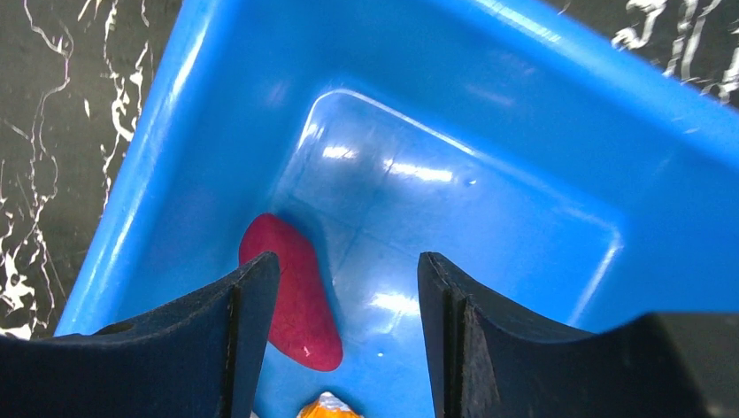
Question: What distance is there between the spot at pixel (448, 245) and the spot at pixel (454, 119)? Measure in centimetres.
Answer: Around 8.7 cm

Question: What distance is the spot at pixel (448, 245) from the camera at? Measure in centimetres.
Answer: Around 27.1 cm

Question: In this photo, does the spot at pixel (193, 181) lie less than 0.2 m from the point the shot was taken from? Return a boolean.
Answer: True

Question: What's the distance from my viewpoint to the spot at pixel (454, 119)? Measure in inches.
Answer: Around 9.6 in

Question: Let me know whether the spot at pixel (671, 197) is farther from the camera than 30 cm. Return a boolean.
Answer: False

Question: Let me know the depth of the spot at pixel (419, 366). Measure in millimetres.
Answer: Around 281 mm

